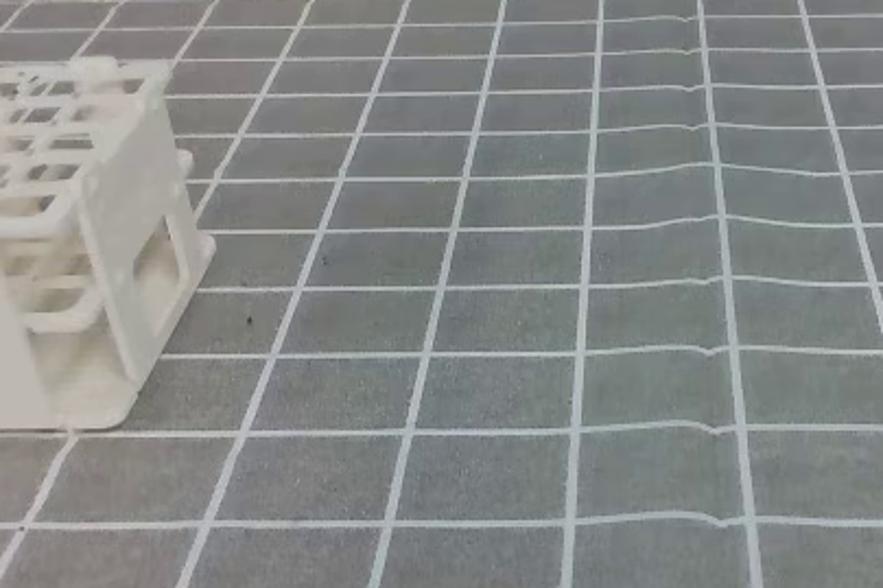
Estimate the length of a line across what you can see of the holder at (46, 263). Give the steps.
Physical span ≈ 11.3 cm
Opposite edges: (55, 64), (55, 429)
Span in pixels = 429 - 64 = 365 px
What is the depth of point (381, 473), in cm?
36.4
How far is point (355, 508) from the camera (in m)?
0.353
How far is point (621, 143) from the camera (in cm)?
52.1
